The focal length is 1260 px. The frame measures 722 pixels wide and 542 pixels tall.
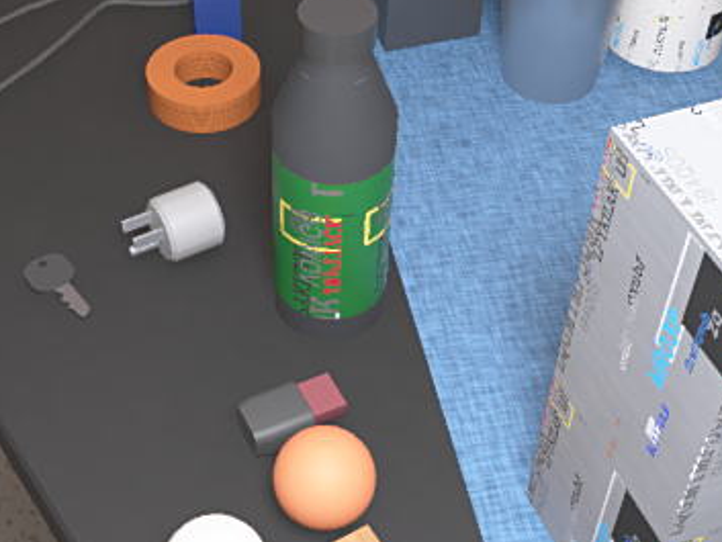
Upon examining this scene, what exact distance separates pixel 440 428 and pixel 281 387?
7.0 cm

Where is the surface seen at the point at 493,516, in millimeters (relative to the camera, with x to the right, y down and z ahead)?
(52, 97, 507)

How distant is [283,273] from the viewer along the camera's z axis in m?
0.55

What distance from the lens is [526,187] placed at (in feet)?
2.09

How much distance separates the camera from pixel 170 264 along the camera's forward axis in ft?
1.94

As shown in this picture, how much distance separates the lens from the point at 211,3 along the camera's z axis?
0.68 m

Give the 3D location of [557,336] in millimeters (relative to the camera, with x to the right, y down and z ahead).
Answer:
(88, 29, 571)

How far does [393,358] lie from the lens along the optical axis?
55.9cm

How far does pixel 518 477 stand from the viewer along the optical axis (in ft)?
1.70

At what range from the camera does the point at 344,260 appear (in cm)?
52.7

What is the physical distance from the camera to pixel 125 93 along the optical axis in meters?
0.68

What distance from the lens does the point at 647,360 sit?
1.275 ft

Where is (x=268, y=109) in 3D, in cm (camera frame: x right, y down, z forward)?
(-4.9, -8.7, 67.1)
